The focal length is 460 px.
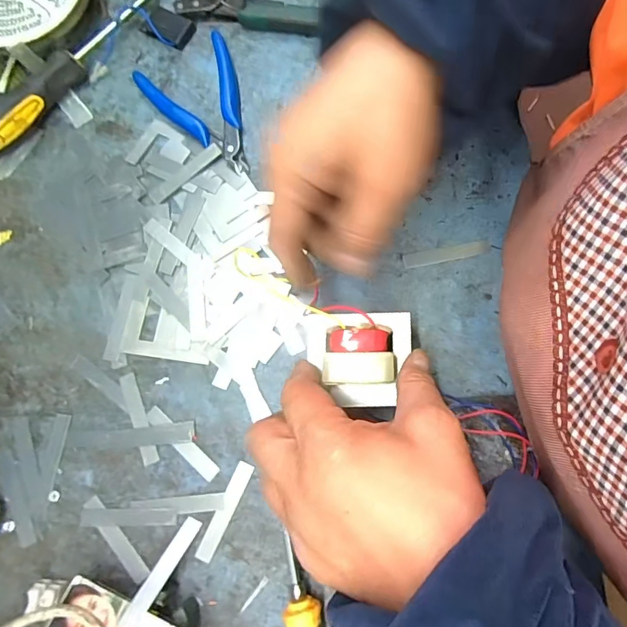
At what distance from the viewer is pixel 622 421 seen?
7.13 inches

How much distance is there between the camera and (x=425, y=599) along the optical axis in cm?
17.2

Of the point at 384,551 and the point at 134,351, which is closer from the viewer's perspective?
the point at 384,551

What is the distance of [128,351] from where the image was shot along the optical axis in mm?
360

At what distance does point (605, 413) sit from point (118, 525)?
315mm

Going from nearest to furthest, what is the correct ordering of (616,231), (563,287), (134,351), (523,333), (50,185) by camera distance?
(616,231) < (563,287) < (523,333) < (134,351) < (50,185)

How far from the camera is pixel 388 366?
0.27 m

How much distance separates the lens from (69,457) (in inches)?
13.84

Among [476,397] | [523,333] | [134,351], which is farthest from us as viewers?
[134,351]

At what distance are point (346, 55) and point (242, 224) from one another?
0.17 m

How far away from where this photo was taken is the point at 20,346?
374mm

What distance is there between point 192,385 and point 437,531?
0.699 ft

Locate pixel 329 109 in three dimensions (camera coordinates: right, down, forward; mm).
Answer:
(8, -95, 209)

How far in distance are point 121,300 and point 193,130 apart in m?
0.14

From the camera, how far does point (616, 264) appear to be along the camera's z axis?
0.20m

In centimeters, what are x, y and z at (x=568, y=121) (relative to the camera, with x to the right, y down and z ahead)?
(16.3, -12.3, 26.7)

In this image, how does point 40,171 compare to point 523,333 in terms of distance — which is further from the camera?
point 40,171

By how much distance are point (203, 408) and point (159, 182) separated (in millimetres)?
182

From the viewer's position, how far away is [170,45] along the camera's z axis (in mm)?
400

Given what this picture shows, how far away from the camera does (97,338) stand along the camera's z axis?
0.37 m

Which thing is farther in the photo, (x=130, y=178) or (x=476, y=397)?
(x=130, y=178)

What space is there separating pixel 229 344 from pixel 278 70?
235 mm

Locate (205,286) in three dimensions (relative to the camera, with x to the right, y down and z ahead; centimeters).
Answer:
(-7.8, -2.1, 35.5)
